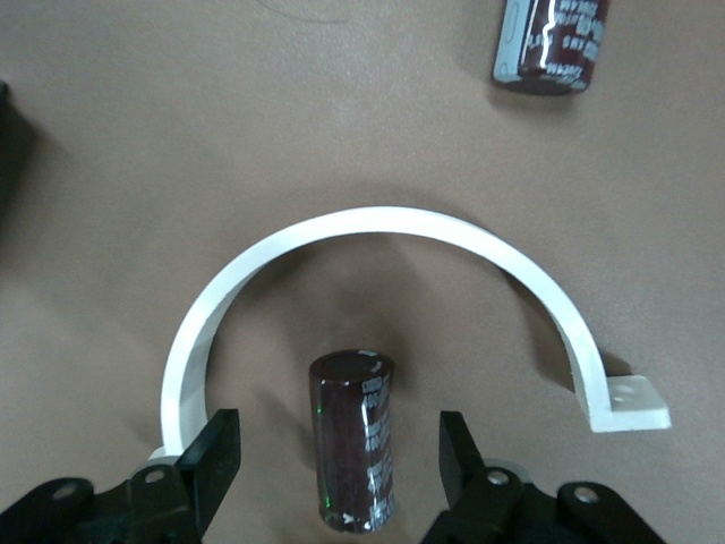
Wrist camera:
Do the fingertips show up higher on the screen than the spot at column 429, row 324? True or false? False
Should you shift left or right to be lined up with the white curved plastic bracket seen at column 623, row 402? Right
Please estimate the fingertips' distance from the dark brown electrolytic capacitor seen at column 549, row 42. 0.149 meters
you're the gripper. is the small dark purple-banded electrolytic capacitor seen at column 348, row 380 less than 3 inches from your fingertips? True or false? True
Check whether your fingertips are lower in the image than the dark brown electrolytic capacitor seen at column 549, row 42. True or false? True
